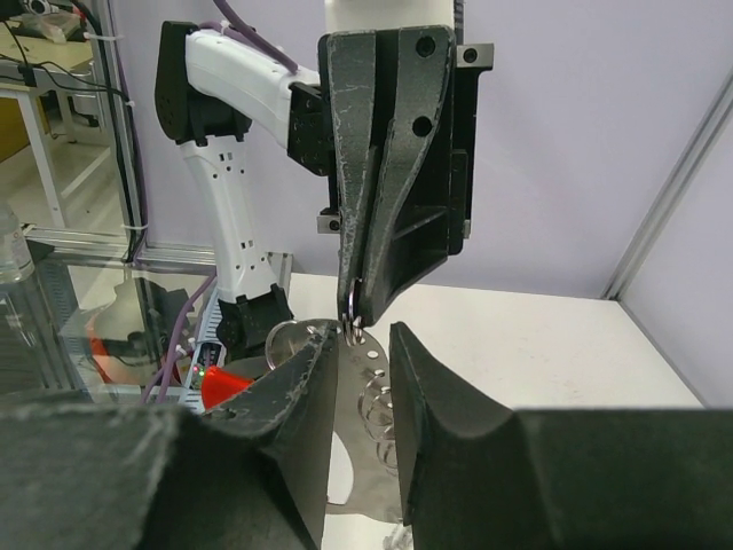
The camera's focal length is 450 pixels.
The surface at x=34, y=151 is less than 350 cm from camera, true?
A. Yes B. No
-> A
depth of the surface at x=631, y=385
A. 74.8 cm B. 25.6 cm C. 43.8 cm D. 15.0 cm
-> A
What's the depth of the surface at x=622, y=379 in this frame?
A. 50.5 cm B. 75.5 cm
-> B
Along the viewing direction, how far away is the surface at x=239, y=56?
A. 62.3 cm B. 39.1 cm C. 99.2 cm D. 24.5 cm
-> B
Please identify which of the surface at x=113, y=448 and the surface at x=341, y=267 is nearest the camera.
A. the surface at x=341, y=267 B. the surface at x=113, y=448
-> B
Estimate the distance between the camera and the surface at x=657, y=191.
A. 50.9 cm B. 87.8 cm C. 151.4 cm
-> B
